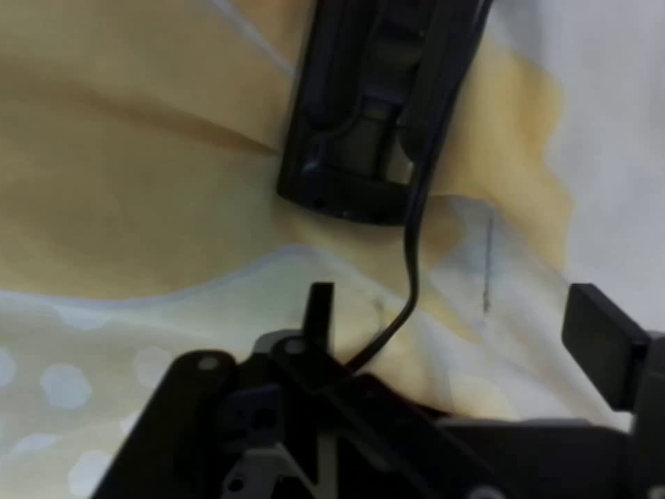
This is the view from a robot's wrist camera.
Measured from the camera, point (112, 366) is 16.8 cm away.
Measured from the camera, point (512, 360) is 20.5 cm away.
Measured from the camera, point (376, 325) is 19.0 cm away.
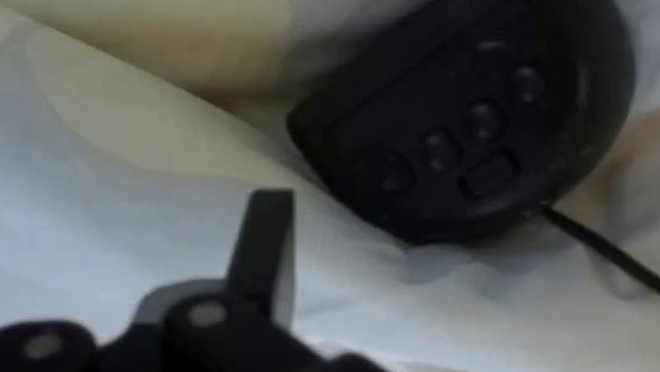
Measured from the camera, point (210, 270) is 25.4 cm away.
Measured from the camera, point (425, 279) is 25.1 cm away.
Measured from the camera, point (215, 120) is 25.9 cm away.
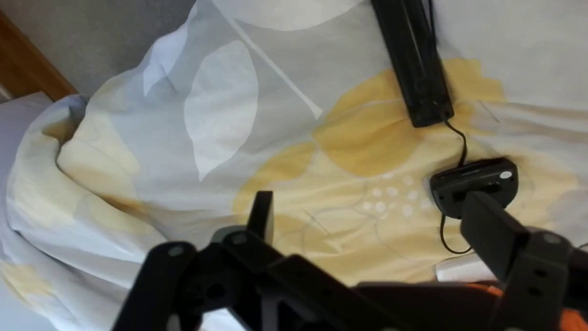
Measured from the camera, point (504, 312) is 7.4 cm away.
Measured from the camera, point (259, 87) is 42.6 cm away.
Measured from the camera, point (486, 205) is 14.0 cm away.
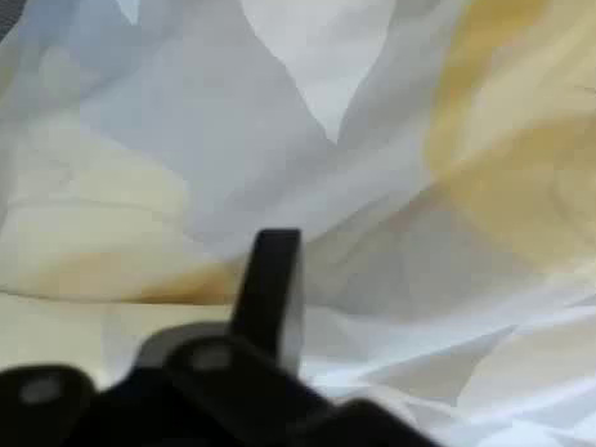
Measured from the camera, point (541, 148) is 57.8 cm away.
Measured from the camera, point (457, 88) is 54.7 cm away.
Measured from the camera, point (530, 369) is 66.8 cm away.
